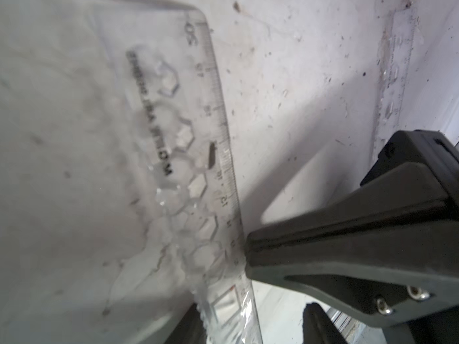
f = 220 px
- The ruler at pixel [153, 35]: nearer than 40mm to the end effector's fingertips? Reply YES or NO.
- NO.
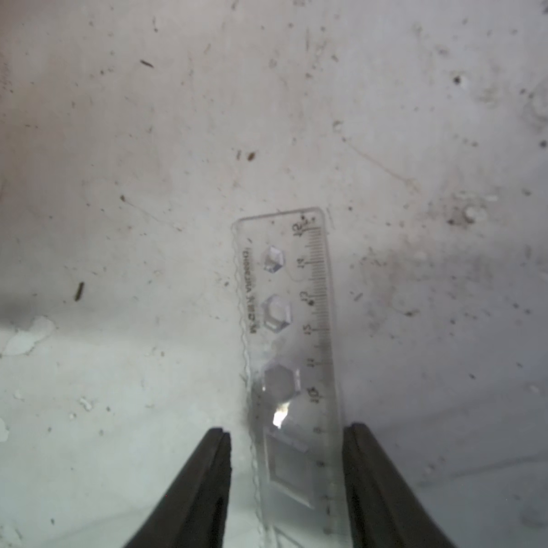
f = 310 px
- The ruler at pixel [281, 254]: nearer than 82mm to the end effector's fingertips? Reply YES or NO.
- YES.
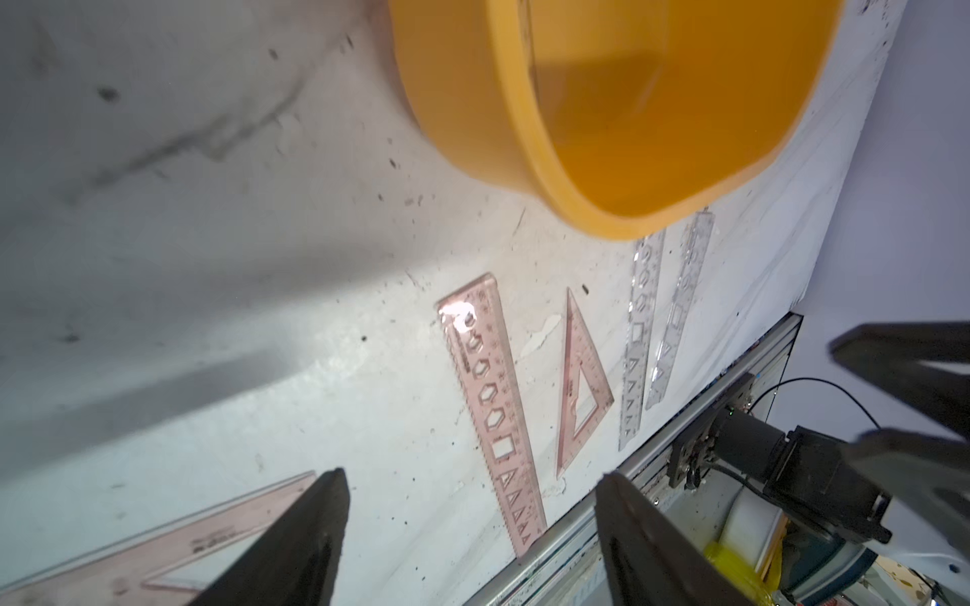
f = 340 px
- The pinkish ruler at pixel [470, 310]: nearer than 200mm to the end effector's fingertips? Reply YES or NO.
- YES.
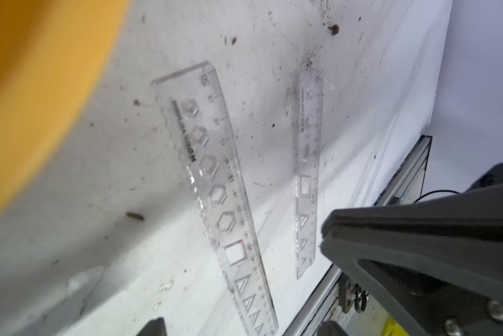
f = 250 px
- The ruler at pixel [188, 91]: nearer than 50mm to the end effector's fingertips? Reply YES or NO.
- NO.
